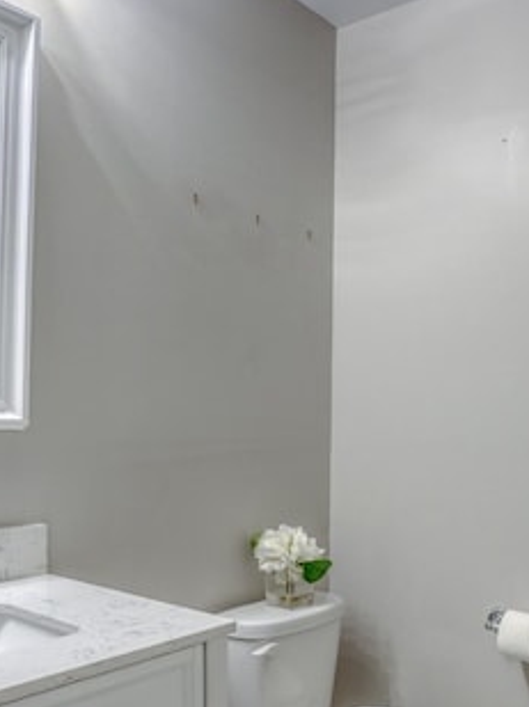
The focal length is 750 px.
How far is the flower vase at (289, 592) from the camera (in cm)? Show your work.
Opposite edges: (263, 588), (315, 588)
Real size ≈ 13.7 cm
Size in the image = 315 - 263 = 52 px
Distance = focal length * real size / size in the image = 750 * 13.7 / 52 = 197.6 cm
